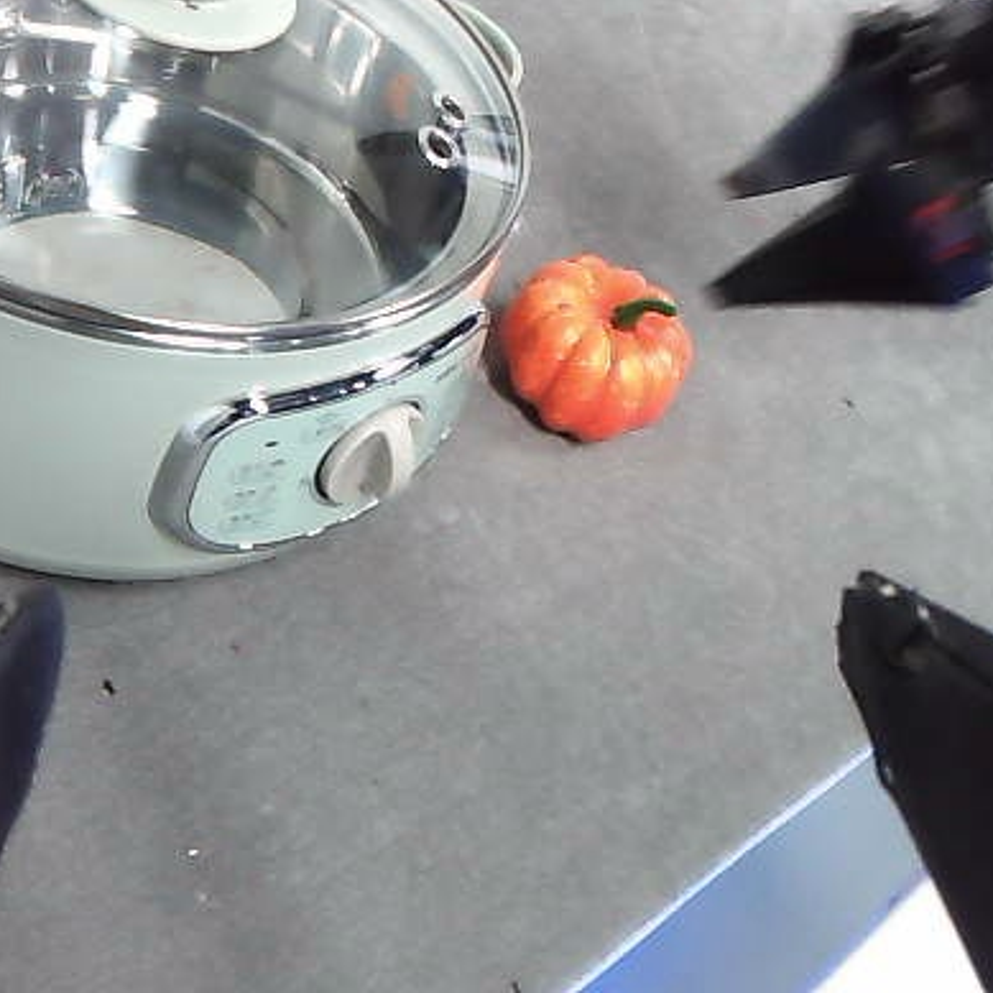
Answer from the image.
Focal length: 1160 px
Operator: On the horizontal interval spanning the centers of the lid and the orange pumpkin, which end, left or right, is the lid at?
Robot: left
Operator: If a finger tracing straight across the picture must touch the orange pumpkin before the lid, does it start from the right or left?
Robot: right
